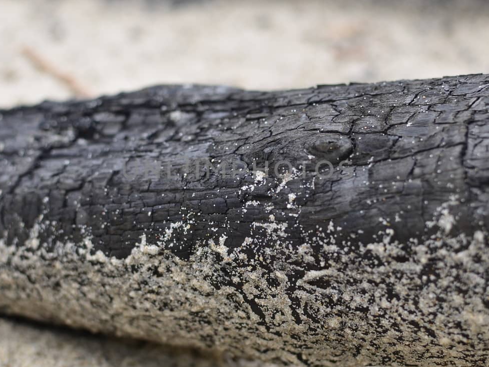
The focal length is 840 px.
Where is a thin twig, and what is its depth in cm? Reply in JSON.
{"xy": [56, 73], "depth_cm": 48.1}
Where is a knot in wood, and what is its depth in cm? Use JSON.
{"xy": [330, 147], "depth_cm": 24.3}
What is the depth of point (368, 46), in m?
0.520
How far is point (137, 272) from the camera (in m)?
0.262
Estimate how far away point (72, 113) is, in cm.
29.6
